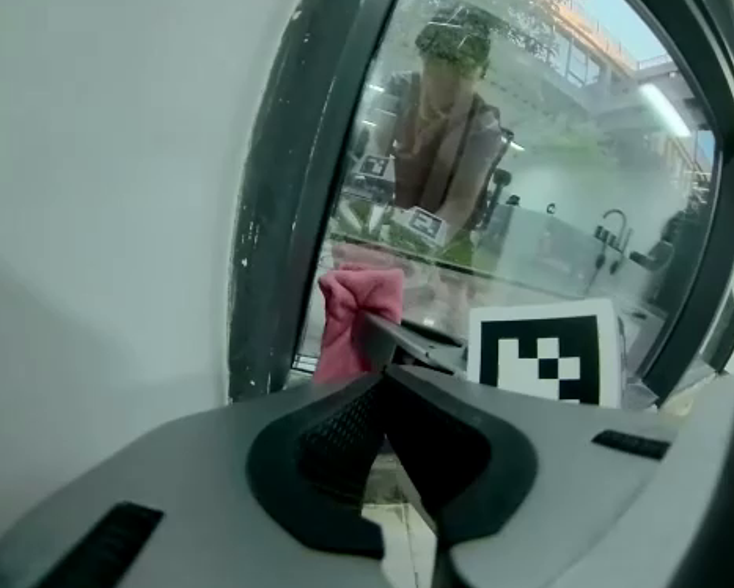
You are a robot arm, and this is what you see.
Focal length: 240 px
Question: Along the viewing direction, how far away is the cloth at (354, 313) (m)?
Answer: I'd estimate 0.203m.

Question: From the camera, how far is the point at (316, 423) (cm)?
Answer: Depth: 7.0cm.

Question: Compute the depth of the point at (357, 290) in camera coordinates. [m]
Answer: It's about 0.193m away.

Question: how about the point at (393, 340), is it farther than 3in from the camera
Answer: Yes.

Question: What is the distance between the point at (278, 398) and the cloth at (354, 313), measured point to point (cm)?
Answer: About 12.4cm.

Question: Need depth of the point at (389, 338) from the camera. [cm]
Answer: Somewhere near 16.6cm.

